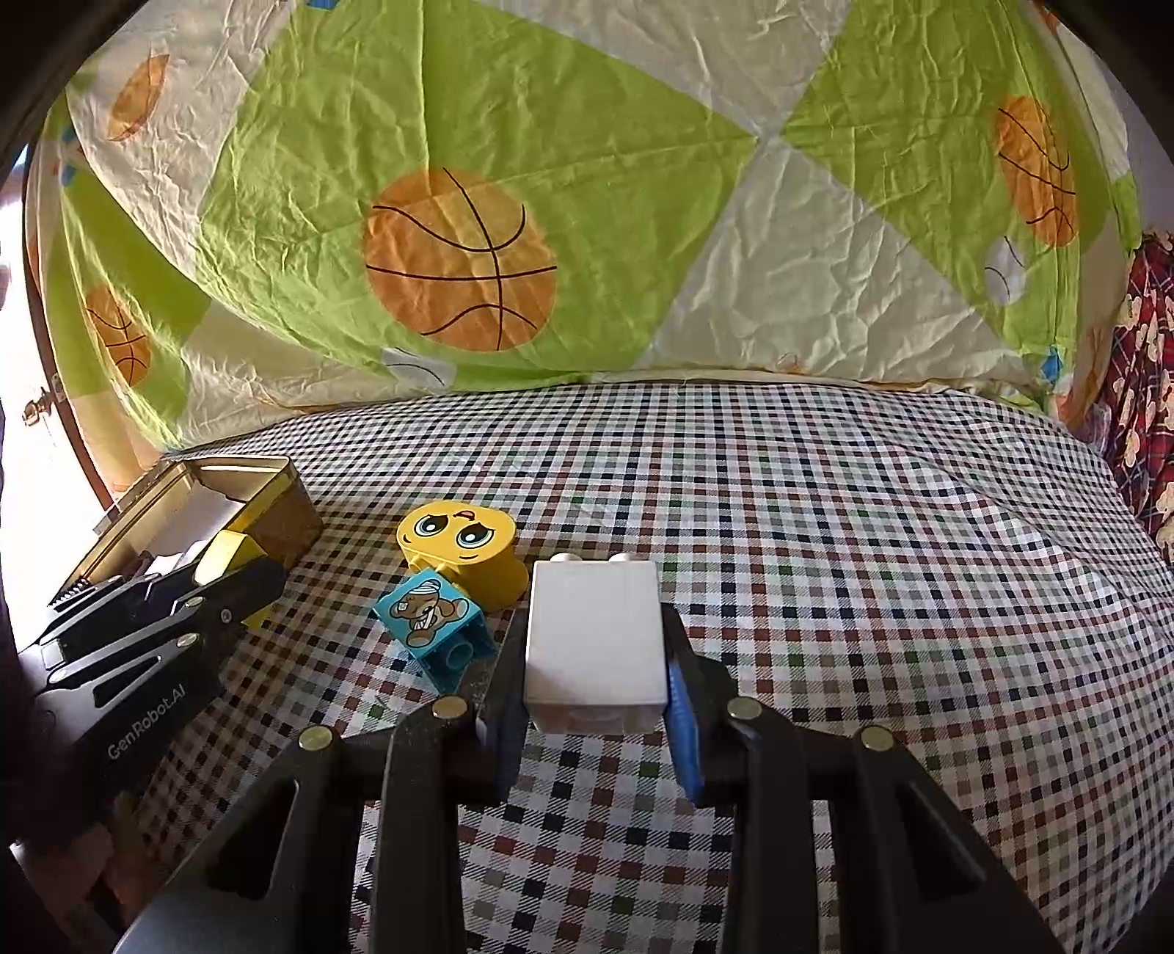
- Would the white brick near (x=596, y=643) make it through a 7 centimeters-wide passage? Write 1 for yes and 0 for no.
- 1
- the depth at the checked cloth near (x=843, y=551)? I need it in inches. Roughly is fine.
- 8 inches
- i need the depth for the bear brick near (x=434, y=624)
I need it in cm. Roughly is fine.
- 15 centimeters
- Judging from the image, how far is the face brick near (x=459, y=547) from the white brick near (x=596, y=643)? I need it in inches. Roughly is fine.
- 4 inches
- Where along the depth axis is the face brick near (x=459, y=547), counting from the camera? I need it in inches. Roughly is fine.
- 7 inches
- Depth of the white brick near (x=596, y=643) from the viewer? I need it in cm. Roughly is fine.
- 10 centimeters
